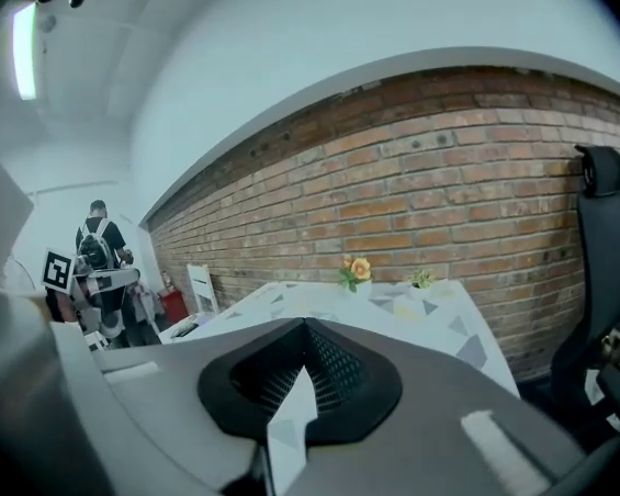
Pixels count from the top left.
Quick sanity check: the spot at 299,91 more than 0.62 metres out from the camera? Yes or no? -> no
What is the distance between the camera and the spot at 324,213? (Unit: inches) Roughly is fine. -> about 24 inches
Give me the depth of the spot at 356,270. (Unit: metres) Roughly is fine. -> about 0.44 metres
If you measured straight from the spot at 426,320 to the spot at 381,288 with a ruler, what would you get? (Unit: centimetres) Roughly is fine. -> about 21 centimetres
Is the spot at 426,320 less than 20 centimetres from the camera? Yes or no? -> no
